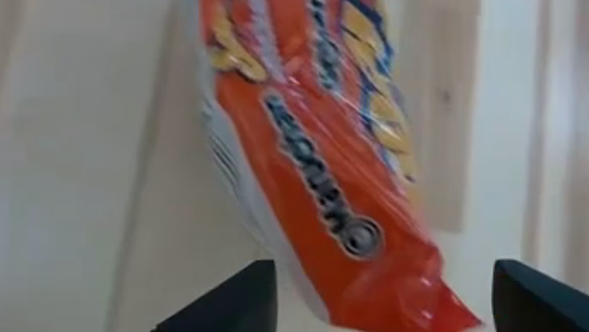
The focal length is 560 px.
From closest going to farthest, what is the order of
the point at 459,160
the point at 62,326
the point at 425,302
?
the point at 425,302, the point at 62,326, the point at 459,160

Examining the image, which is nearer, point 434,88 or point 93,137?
point 93,137

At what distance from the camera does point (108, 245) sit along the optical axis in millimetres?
182

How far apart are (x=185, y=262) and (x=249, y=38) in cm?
10.3

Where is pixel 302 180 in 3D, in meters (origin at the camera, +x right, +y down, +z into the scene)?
(0.002, 0.003, 0.102)

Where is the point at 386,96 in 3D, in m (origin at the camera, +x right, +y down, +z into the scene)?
(0.019, -0.014, 0.116)

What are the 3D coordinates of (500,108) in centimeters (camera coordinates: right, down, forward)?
(9.7, -2.7, 25.4)

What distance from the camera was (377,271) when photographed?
0.097m

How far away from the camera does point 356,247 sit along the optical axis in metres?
0.099

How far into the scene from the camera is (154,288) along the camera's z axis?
0.184 meters

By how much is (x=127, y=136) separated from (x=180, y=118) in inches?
0.74

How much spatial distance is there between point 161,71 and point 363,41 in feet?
0.330

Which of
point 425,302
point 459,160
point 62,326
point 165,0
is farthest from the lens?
point 459,160

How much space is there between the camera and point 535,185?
0.833 ft

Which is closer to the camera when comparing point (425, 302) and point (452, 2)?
point (425, 302)

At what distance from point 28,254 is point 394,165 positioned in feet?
0.403

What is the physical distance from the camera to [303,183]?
0.102 m

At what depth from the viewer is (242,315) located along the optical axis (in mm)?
80

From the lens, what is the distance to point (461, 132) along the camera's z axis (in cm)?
24.3

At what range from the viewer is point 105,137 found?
0.187 meters

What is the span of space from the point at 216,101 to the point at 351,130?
2.6 cm

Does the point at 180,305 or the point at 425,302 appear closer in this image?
the point at 425,302

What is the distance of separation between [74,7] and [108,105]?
3.4cm
